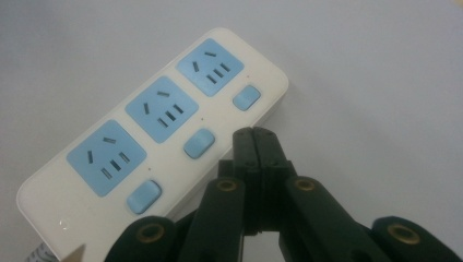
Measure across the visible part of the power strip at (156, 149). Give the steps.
Physical size ≈ 16.5 cm
Edges: (46, 241), (266, 59)
Size in pixels = √((266 - 46)² + (241 - 59)²) = 286 px
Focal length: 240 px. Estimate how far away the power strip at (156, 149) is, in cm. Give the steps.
Distance = focal length × physical size / size in pixels = 240 × 16.5 / 286 = 13.8 cm
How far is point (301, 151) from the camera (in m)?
0.173
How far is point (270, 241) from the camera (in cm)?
15.3
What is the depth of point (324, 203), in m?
0.065
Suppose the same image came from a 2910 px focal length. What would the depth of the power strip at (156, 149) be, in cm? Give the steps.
Distance = focal length × physical size / size in pixels = 2910 × 16.5 / 286 = 167.9 cm
